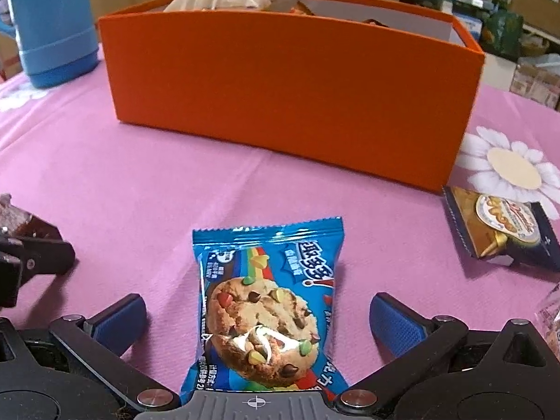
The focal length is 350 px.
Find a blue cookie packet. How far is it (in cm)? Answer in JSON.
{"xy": [267, 282], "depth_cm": 13.9}
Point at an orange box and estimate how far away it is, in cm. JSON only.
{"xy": [332, 87], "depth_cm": 20.2}
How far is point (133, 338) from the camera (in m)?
0.12
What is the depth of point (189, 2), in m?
0.24
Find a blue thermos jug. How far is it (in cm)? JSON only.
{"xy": [54, 31], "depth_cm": 36.9}
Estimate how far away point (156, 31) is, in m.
0.22
